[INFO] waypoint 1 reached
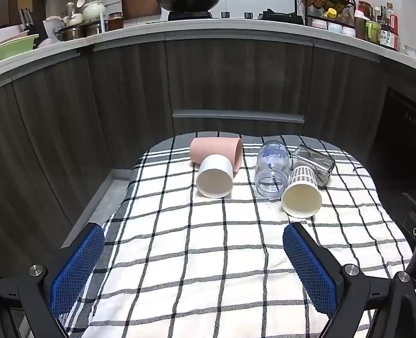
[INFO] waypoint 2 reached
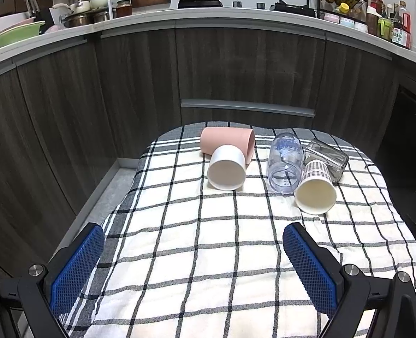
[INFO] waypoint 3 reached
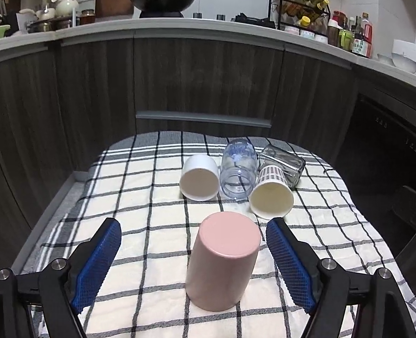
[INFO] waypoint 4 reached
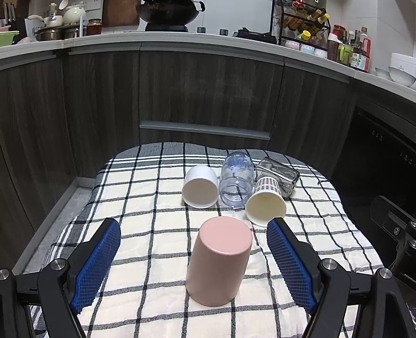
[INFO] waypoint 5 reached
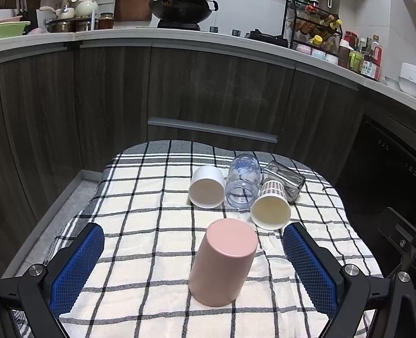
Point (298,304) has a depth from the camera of 253 mm.
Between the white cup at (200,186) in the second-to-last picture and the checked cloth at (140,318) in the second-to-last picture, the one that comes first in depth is the checked cloth.
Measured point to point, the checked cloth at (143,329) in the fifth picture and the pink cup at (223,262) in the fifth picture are 133 mm apart.
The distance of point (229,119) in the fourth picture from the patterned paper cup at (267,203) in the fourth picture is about 616 mm.
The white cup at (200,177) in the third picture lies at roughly 358 mm from the camera.
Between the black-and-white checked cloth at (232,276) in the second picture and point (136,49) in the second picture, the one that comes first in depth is the black-and-white checked cloth at (232,276) in the second picture.
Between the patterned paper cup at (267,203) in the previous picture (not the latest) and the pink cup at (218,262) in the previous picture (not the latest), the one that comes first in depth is the pink cup.
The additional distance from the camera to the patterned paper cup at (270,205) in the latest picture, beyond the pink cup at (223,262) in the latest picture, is 168 mm.
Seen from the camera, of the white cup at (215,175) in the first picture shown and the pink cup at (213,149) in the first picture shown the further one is the pink cup.
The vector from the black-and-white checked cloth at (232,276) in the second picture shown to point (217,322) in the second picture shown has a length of 69 mm.
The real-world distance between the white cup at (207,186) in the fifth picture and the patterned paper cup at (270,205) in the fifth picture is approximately 120 mm.
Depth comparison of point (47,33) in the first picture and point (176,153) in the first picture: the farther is point (47,33) in the first picture.
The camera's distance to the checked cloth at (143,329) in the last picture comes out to 199 mm.
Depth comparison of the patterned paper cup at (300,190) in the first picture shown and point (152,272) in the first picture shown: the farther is the patterned paper cup at (300,190) in the first picture shown.
